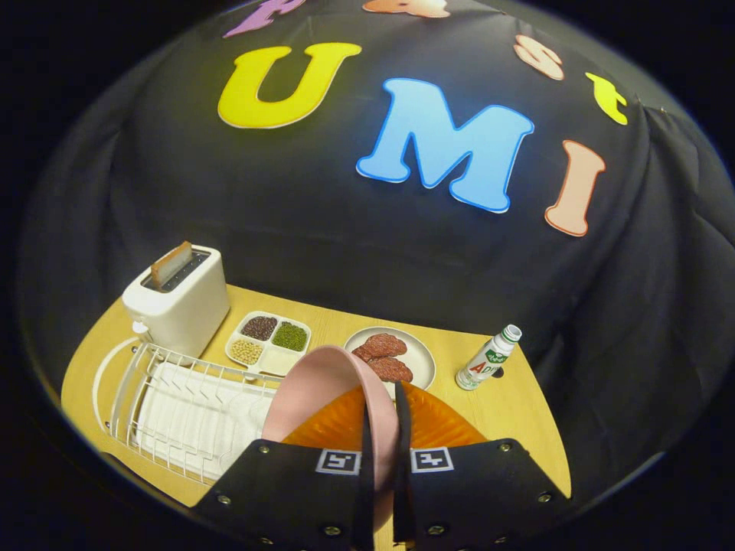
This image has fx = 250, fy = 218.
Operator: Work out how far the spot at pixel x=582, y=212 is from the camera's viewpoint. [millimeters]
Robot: About 480 millimeters.
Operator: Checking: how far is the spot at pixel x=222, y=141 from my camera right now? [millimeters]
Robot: About 441 millimeters.
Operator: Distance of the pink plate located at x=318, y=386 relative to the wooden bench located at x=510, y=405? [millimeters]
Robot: About 503 millimeters.
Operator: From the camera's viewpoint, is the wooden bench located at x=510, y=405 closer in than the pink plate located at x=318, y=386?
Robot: Nope.
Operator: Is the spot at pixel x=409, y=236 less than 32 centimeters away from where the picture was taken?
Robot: Nope.
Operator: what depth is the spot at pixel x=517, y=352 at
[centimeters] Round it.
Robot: About 63 centimeters.
